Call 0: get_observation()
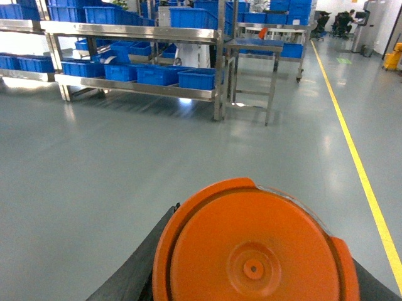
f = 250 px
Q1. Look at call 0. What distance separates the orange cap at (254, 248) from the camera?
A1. 0.067 meters

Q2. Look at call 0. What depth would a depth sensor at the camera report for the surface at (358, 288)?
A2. 0.063 meters

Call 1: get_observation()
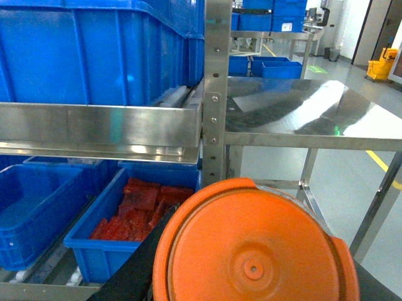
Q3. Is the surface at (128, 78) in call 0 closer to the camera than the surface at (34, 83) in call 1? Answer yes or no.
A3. no

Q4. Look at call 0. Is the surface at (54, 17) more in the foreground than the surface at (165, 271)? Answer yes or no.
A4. no

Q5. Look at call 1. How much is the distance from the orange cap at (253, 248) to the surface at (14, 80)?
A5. 0.506 meters

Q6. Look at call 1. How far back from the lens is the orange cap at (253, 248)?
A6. 0.066 meters

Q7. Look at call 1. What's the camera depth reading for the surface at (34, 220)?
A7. 0.794 meters

